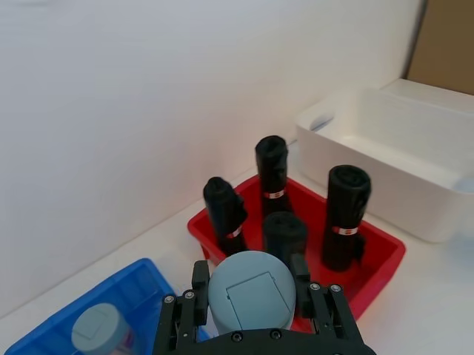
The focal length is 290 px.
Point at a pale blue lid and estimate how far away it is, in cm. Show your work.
Position in the image: (249, 289)
Opposite edges: (208, 295), (295, 286)
Apparent size = √((295 − 208)² + (295 − 286)²) = 87 px
True size ≈ 5.0 cm
Depth = focal length × true size ÷ apparent size = 290 × 5.0 ÷ 87 = 16.7 cm
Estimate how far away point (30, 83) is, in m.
0.32
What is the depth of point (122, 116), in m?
0.40
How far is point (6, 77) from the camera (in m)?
0.30
